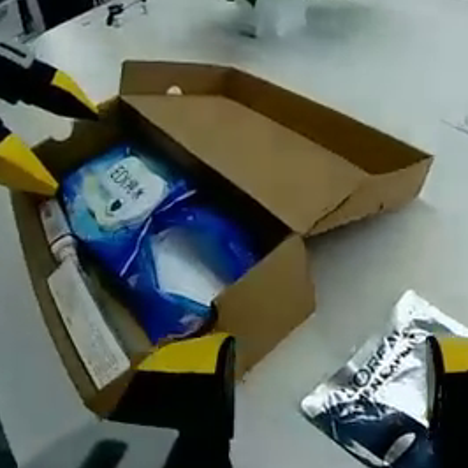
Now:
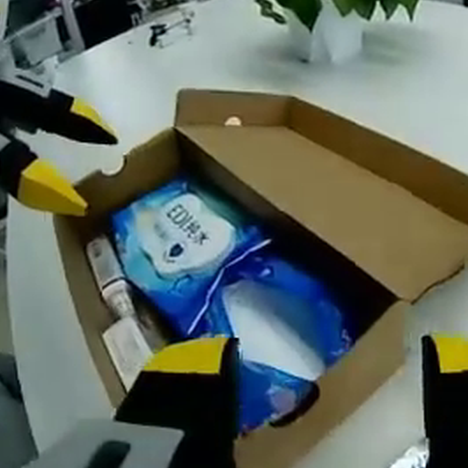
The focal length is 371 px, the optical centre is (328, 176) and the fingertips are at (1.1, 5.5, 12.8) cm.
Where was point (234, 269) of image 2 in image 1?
[162, 217]
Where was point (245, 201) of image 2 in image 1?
[178, 159]
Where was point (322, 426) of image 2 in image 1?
[243, 364]
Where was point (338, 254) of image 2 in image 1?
[252, 199]
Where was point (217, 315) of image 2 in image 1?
[145, 258]
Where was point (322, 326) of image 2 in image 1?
[232, 262]
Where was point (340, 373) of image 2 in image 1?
[238, 297]
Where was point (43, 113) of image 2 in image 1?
[23, 84]
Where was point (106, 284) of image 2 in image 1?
[55, 240]
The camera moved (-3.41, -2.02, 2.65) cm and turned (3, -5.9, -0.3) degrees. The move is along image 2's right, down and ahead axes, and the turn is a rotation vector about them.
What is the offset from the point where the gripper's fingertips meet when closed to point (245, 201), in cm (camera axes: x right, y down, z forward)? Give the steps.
Match in image 1: (178, 159)
Lens distortion: too large to triangulate
Estimated depth ≈ 28.3 cm
Right of the camera = (x - centre x) × depth / focal length = (245 - 328) × 28.3 / 371 = -6.3 cm
Down from the camera = (y - centre y) × depth / focal length = (201 - 176) × 28.3 / 371 = 1.9 cm
From the fingertips = (right, down, depth) - fingertips = (-6.3, 1.9, 28.3) - (1.1, 5.5, 12.8) = (-7.4, -3.6, 15.5) cm
Between the fingers? no
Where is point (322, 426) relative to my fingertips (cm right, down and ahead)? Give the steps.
Match in image 1: (243, 364)
Lens distortion: too large to triangulate
Estimated depth ≈ 17.6 cm
Right of the camera ≈ -0.3 cm
Down from the camera ≈ 14.2 cm
From the fingertips = (right, down, depth) - fingertips = (-0.3, 14.2, 17.6) - (1.1, 5.5, 12.8) = (-1.4, 8.7, 4.8) cm
Between the fingers? no
